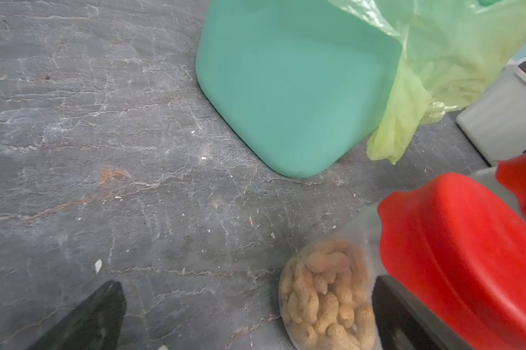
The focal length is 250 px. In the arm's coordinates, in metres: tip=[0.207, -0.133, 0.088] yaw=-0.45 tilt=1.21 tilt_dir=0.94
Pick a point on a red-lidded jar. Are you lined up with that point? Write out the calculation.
Red-lidded jar: at (442, 236)
Going straight down, the gripper lands at: (188, 328)
Offset right in the image ≈ 0.061 m
Offset up in the image ≈ 0.016 m
Image right, in the arm's axes = (cos(yaw), sin(yaw)) = (cos(-0.45), sin(-0.45)) = (0.900, -0.435)
Image up, in the arm's axes = (-sin(yaw), cos(yaw)) = (0.435, 0.900)
Move = offset right * image right + offset up * image up = 0.061 * (0.900, -0.435) + 0.016 * (0.435, 0.900) = (0.062, -0.012) m
Target = tip + move = (0.207, -0.133) + (0.062, -0.012) = (0.269, -0.145) m
Length of the move = sqrt(0.062^2 + (-0.012)^2) = 0.063 m
Lined up (within 0.02 m)? 0.063 >= 0.02, so no
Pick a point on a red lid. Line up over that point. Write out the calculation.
Red lid: at (462, 252)
Going straight down, the gripper lands at: (188, 328)
Offset right in the image ≈ 0.063 m
Offset up in the image ≈ 0.010 m
Image right, in the arm's axes = (cos(yaw), sin(yaw)) = (cos(-0.45), sin(-0.45)) = (0.900, -0.435)
Image up, in the arm's axes = (-sin(yaw), cos(yaw)) = (0.435, 0.900)
Move = offset right * image right + offset up * image up = 0.063 * (0.900, -0.435) + 0.010 * (0.435, 0.900) = (0.061, -0.018) m
Target = tip + move = (0.207, -0.133) + (0.061, -0.018) = (0.268, -0.151) m
Length of the move = sqrt(0.061^2 + (-0.018)^2) = 0.064 m
Lined up to begin with (within 0.02 m)? 0.064 >= 0.02, so no
